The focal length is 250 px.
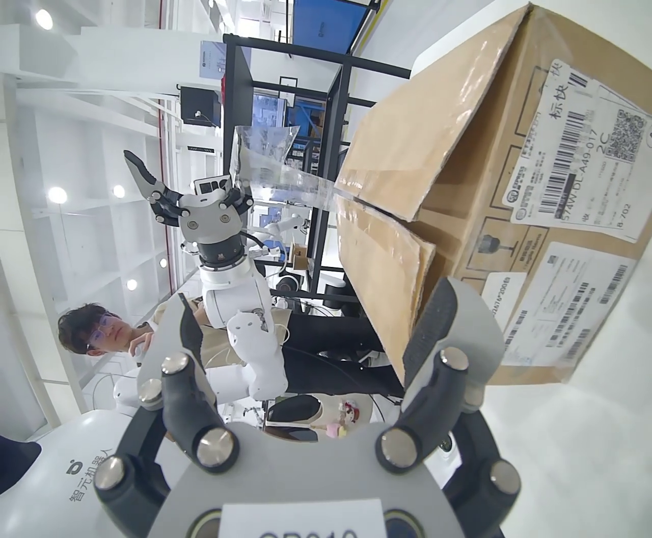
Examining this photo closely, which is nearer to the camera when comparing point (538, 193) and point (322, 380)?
point (538, 193)

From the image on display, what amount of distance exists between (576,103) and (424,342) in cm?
16.3

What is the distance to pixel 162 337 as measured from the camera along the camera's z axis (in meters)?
0.089

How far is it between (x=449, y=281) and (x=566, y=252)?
0.454 feet

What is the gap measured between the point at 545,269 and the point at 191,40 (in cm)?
430.9

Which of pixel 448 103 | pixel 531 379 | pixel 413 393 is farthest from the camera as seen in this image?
pixel 531 379

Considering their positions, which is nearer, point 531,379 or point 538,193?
point 538,193

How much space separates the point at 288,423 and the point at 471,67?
1.357 metres

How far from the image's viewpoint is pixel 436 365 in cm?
7.2

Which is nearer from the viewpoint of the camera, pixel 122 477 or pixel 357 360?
pixel 122 477

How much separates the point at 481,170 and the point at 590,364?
0.669 feet

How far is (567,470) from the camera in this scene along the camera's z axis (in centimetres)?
19.3

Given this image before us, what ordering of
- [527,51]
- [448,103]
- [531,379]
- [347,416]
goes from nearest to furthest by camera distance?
[527,51], [448,103], [531,379], [347,416]

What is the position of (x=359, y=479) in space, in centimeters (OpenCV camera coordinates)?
(0.8, 4.8, 5.3)

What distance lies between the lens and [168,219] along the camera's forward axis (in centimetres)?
28.4

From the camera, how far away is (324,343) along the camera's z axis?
3.203ft

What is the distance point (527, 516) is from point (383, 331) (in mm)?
239

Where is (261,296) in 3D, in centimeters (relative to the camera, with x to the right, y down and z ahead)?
(-10.0, 5.3, 39.4)

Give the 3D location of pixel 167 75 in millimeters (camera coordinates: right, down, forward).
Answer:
(-2056, -2497, 3050)

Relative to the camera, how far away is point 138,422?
0.228ft

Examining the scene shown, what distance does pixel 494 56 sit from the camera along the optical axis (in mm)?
119

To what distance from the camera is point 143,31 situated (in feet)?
9.025

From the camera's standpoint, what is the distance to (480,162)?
0.140 meters
